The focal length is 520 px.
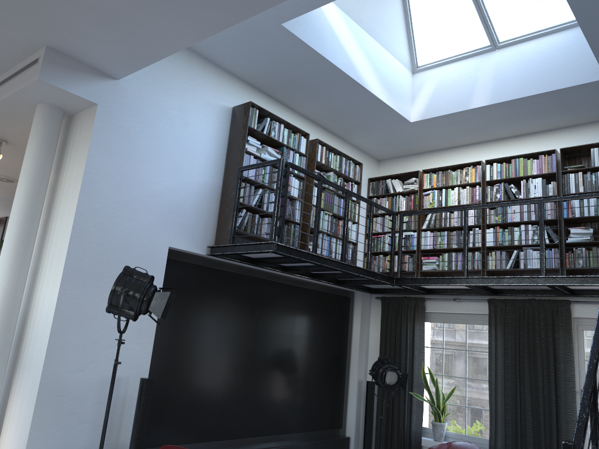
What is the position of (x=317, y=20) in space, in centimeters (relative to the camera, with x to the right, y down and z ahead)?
(19, -190, 538)

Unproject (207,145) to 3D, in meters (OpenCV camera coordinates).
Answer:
(-0.98, -0.63, 5.56)

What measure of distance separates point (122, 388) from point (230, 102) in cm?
316

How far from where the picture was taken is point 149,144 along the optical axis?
4994 millimetres

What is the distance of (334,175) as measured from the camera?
22.2 ft

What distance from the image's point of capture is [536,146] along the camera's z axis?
6.65 m

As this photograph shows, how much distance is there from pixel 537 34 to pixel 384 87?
5.89 ft

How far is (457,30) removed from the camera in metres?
6.26

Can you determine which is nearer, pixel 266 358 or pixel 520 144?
pixel 266 358

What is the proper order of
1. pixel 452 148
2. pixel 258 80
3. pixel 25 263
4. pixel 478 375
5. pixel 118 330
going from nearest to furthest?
pixel 118 330, pixel 25 263, pixel 258 80, pixel 478 375, pixel 452 148

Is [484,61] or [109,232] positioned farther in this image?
[484,61]

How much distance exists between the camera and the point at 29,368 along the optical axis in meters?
4.19

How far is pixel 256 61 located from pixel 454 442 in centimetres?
496

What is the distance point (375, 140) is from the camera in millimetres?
7433

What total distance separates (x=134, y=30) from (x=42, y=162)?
5.04 ft

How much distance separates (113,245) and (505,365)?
4.60 meters

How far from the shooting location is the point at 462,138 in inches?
279

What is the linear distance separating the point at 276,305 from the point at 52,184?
287cm

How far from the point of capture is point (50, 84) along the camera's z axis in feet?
14.2

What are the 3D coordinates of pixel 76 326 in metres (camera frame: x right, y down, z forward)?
(-1.84, 1.01, 4.28)

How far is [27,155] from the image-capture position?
4604 mm

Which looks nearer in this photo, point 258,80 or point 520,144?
point 258,80

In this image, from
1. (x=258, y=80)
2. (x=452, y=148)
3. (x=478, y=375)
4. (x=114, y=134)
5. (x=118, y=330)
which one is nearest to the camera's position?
(x=118, y=330)
